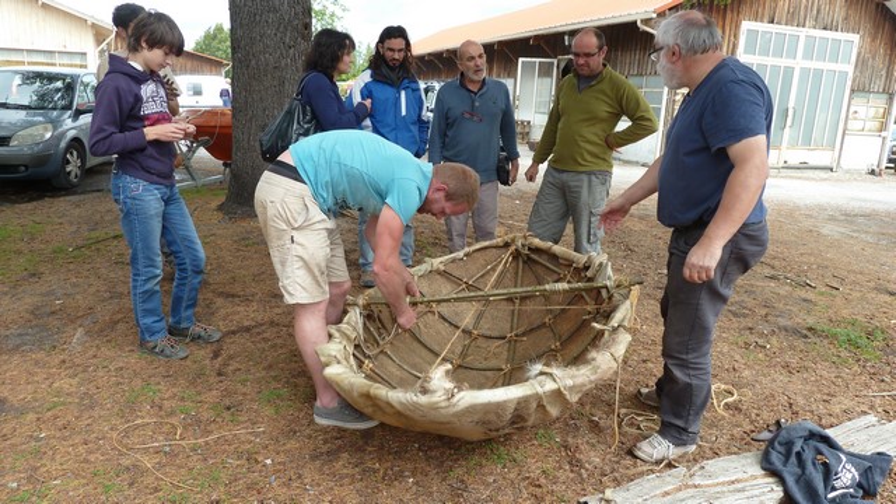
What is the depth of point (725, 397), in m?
3.33
